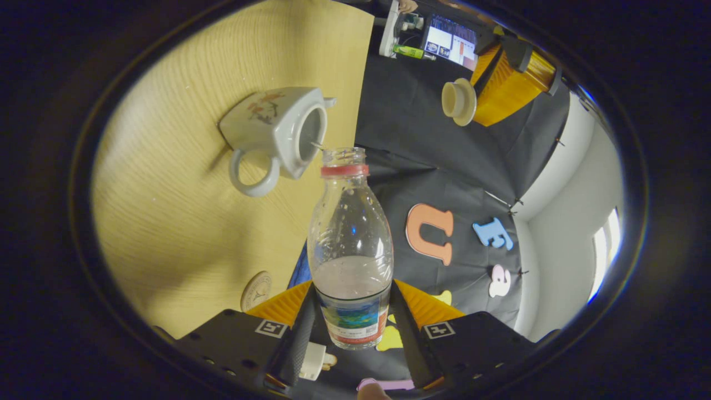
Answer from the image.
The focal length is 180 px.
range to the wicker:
Not found.
farther from camera (the spot at <285, 321> vs the spot at <359, 306>):
The spot at <359, 306>.
pixel of the bottle:
<350, 245>
